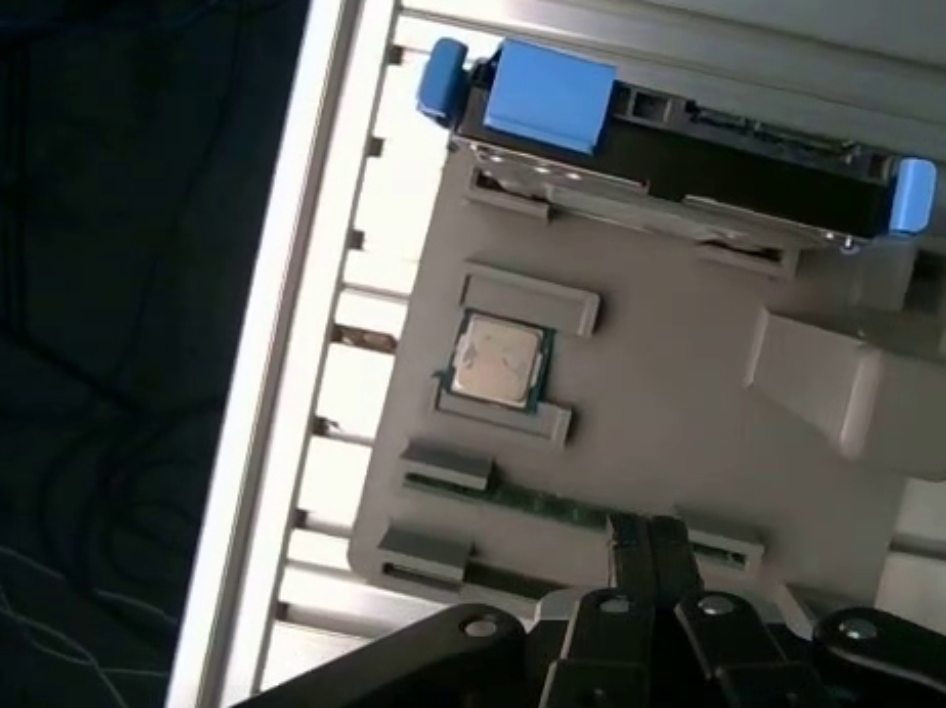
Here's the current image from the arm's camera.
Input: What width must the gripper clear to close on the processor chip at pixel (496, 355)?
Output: 3.4 cm or so.
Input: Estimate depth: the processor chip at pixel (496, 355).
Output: I'd say 32.5 cm.
